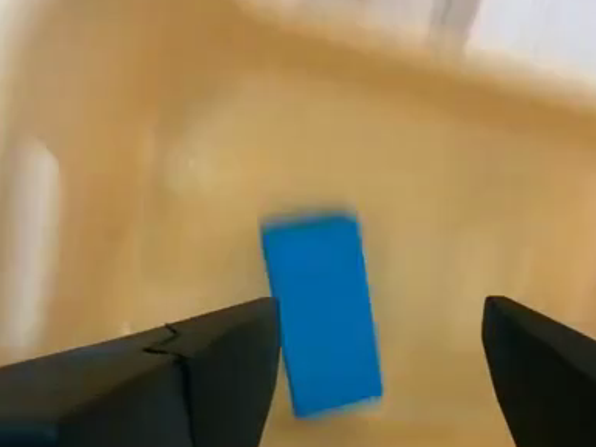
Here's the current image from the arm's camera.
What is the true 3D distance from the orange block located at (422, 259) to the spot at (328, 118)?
No orange block in view
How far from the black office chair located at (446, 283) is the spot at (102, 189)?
Not in this picture
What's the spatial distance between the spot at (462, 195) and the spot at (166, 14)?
0.125 m
